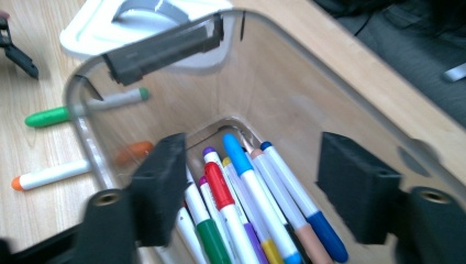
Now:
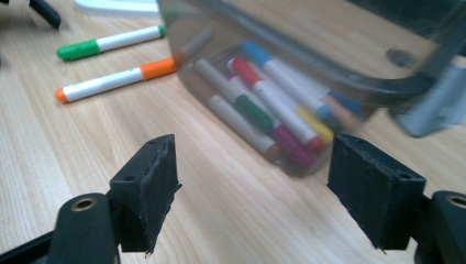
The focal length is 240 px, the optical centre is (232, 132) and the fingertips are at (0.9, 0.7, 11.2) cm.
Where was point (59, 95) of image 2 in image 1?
[15, 185]
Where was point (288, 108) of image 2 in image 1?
out of view
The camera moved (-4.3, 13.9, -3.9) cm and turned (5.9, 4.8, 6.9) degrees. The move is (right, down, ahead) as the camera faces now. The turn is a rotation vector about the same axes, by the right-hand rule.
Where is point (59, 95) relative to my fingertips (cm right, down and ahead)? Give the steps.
Match in image 1: (15, 185)
Lens distortion: small
Corrected for the turn = (15, 185) rotated by (-5.9, -4.8, -6.9) degrees = (-23, 248)
Disparity in y = 248 - 95 = 153 px
Pixels from centre = 248 - 132 = 116 px
Depth = (focal length * move down - pixels from centre * move ahead) / disparity = (240 * 13.9 - 116 * (-3.9)) / 153 = (3336 - (-452.4)) / 153 = 3788.4 / 153 = 24.8 cm
Right of the camera ~ -18.1 cm
Down from the camera ~ -3.9 cm
Offset = (right, down, depth) - fingertips = (-18.1, -3.9, 24.8) - (0.9, 0.7, 11.2) = (-19.0, -4.6, 13.6) cm
Would closing now pinch that exact spot? no
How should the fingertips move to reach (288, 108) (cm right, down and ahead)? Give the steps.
Match in image 1: out of view, so can't triangulate
Depth ~ 16.3 cm
Right of the camera = (x - centre x) * depth / focal length = (288 - 232) * 16.3 / 240 = 3.8 cm
Down from the camera = (y - centre y) * depth / focal length = (108 - 132) * 16.3 / 240 = -1.6 cm
Offset = (right, down, depth) - fingertips = (3.8, -1.6, 16.3) - (0.9, 0.7, 11.2) = (2.9, -2.3, 5.1) cm
Would closing now pinch that exact spot? no
